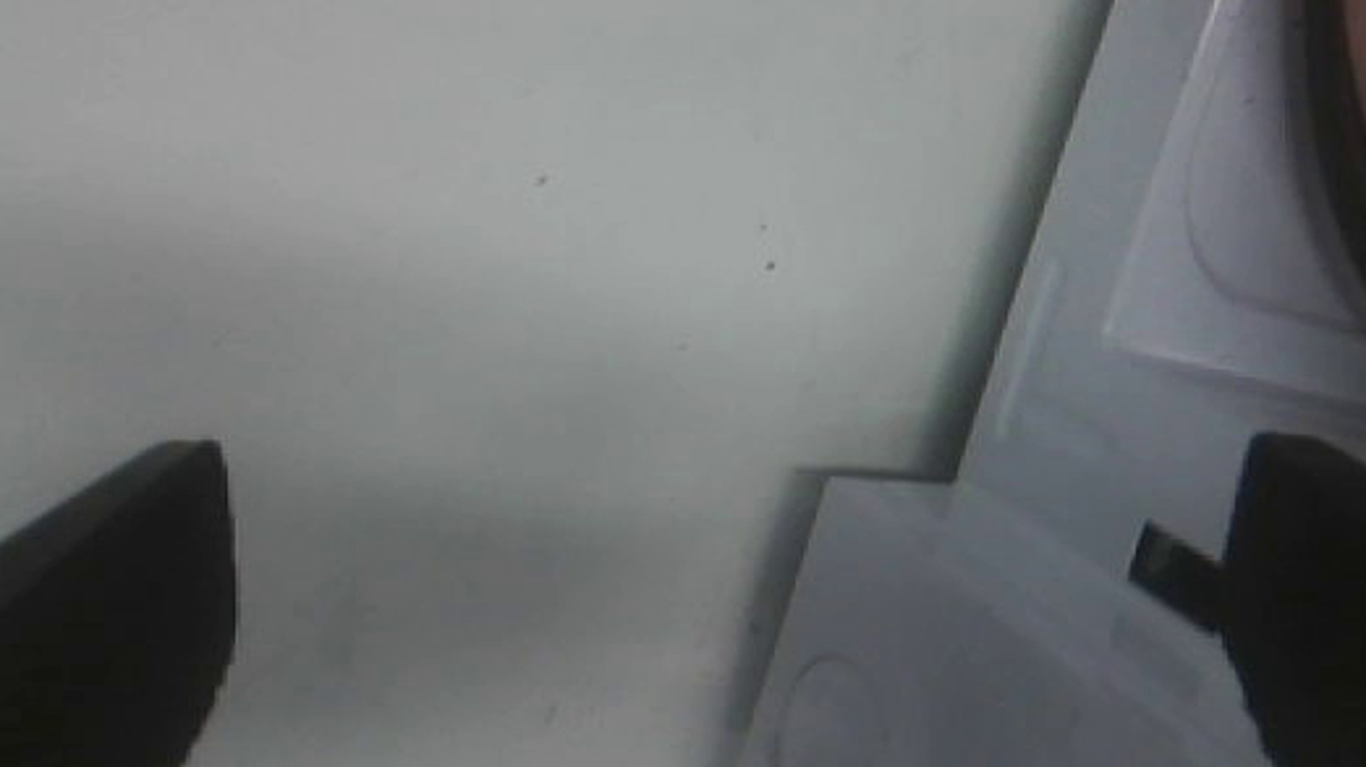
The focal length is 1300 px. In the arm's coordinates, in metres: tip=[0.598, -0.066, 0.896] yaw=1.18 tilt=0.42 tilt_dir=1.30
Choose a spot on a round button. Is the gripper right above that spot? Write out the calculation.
Round button: at (828, 744)
Where the gripper would land: (402, 138)
Gap right in the picture ≈ 0.067 m
Gap up in the picture ≈ -0.120 m
Picture right, in the arm's axes = (cos(yaw), sin(yaw)) = (cos(1.18), sin(1.18)) = (0.381, 0.925)
Picture up, in the arm's axes = (-sin(yaw), cos(yaw)) = (-0.925, 0.381)
Move = gap right * picture right + gap up * picture up = 0.067 * (0.381, 0.925) + (-0.120) * (-0.925, 0.381) = (0.137, 0.016) m
New position = tip + move = (0.598, -0.066) + (0.137, 0.016) = (0.735, -0.050) m
Distance to move = sqrt(0.137^2 + 0.016^2) = 0.138 m
Lined up (within 0.02 m)? 0.138 >= 0.02, so no
